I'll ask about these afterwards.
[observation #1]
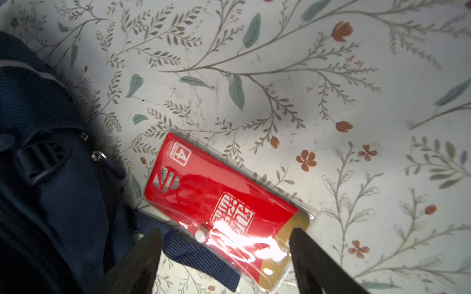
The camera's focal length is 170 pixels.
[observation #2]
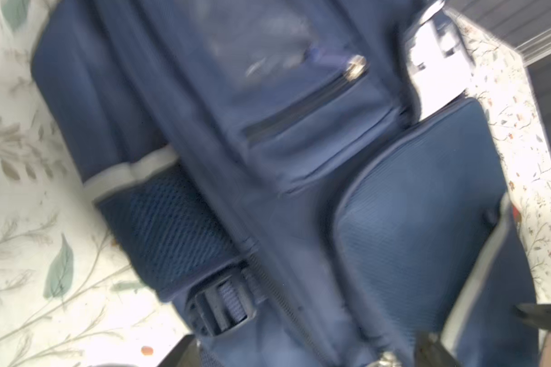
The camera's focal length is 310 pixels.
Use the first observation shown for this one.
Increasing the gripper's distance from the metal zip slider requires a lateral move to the right.
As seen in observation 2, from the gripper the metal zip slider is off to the right.
